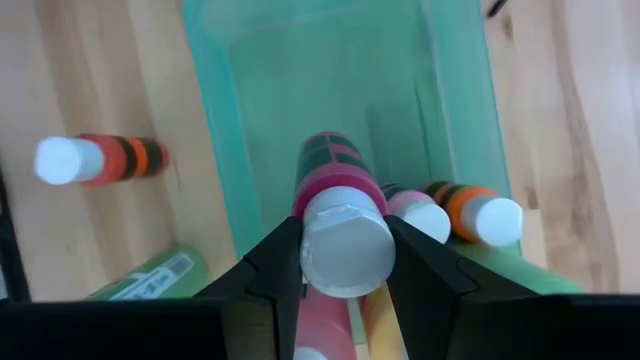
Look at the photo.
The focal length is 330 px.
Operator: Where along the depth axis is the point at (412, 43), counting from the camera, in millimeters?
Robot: 268mm, roughly.
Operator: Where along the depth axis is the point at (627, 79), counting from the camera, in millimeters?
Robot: 267mm, roughly.
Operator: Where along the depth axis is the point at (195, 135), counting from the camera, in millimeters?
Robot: 276mm, roughly.
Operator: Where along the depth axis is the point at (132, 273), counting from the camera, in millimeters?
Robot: 216mm, roughly.
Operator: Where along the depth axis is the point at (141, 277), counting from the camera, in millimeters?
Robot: 209mm, roughly.
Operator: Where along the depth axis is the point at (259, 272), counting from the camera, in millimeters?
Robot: 67mm, roughly.
